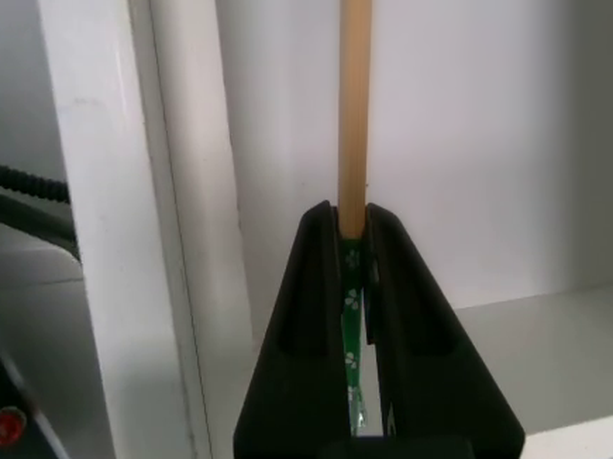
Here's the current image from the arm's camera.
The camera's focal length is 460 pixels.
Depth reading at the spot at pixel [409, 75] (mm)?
249 mm.
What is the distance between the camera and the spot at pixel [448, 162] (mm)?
259 mm.
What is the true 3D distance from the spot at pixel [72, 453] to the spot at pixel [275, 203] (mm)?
334 mm.
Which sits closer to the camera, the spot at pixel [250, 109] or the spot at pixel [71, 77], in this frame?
The spot at pixel [71, 77].
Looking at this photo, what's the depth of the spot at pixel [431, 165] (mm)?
259 mm.
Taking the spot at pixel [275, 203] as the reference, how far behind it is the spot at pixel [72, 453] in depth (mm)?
166 mm.
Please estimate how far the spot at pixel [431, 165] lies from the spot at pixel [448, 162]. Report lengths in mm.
10 mm.
